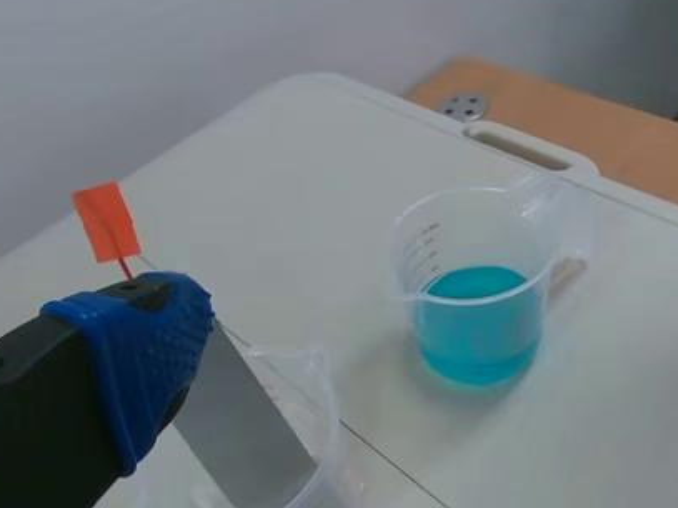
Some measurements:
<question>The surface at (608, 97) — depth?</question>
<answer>Approximately 1.542 metres</answer>
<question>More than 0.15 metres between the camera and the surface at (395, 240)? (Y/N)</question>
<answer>Y</answer>
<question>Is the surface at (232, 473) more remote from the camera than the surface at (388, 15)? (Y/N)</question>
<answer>N</answer>
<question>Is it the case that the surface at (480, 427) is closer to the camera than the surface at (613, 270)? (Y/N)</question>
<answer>Y</answer>
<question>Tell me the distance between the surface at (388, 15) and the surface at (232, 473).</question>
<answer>Approximately 0.793 metres</answer>
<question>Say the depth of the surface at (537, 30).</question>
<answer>Approximately 1.225 metres</answer>
